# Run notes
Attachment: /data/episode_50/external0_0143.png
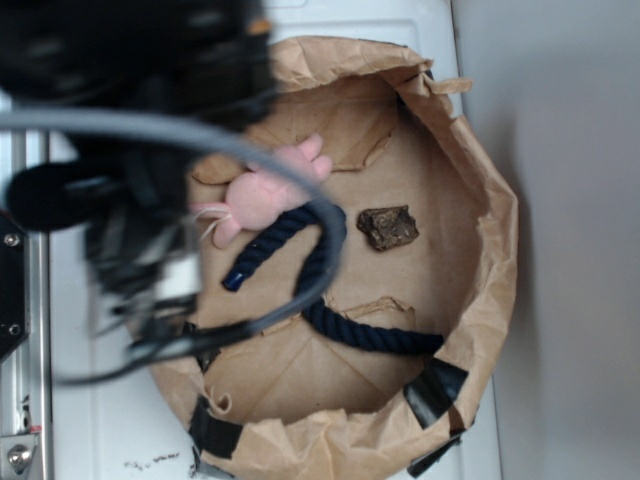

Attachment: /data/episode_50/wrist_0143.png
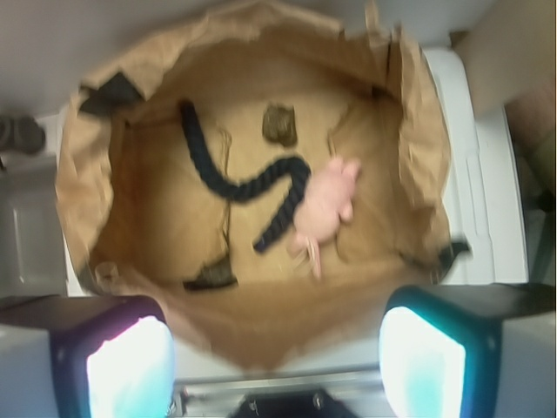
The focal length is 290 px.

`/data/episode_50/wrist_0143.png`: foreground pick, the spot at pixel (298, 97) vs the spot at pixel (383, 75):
spot at pixel (383, 75)
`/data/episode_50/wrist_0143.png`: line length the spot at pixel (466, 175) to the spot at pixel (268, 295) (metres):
0.21
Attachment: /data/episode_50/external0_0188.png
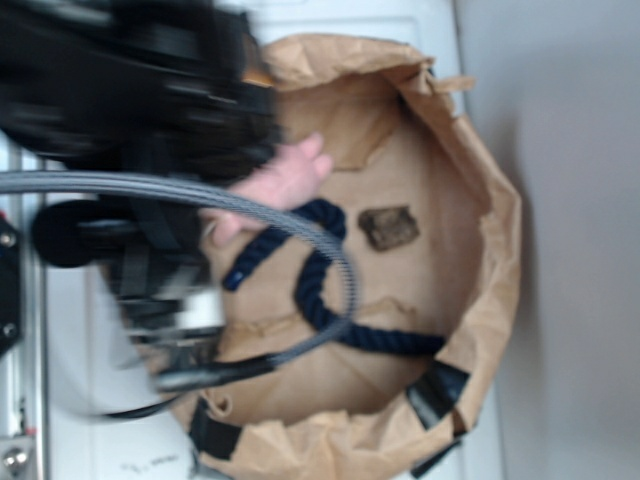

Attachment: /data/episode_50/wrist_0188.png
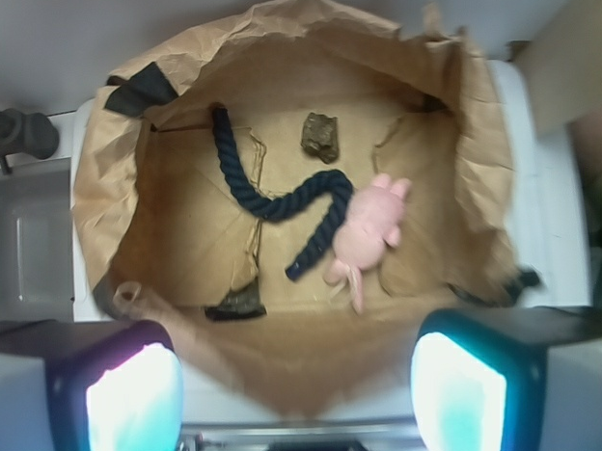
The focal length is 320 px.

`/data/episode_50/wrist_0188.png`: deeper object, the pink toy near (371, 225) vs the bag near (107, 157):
pink toy
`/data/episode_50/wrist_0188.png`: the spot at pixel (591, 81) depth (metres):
0.20
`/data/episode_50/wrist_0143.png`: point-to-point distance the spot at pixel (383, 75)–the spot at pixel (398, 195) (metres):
0.11
